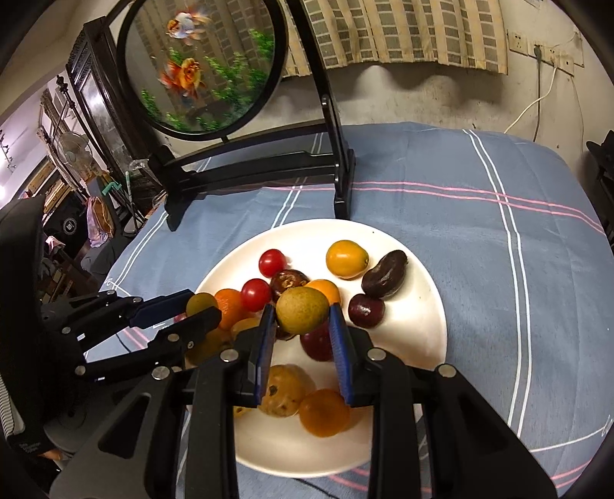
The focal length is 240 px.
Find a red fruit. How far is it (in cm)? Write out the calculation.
Pixel: (271, 262)
Opposite edges: (259, 270), (283, 254)
Span in the image = √((283 − 259)² + (270 − 254)²) = 29 px
True span ≈ 3.1 cm
Depth = focal length × true span ÷ span in the image = 240 × 3.1 ÷ 29 = 25.7 cm
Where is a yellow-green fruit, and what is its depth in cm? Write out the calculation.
Pixel: (301, 309)
Opposite edges: (276, 310), (328, 310)
Span in the image = 328 − 276 = 52 px
True span ≈ 2.6 cm
Depth = focal length × true span ÷ span in the image = 240 × 2.6 ÷ 52 = 12.0 cm
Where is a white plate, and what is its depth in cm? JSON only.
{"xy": [273, 446], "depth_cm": 14.6}
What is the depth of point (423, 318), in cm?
17.3
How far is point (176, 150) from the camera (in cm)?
105.1
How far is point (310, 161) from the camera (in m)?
0.324
